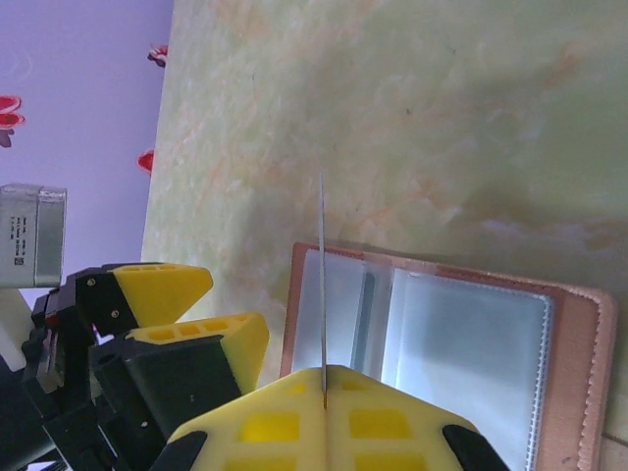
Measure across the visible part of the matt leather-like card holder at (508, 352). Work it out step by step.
Physical span: about 11.7 cm
Opposite edges: (327, 341), (606, 388)
Apparent span = sqrt((606 - 327)^2 + (388 - 341)^2) = 283 px
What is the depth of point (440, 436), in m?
0.061
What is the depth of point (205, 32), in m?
0.427
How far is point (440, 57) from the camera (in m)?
0.166
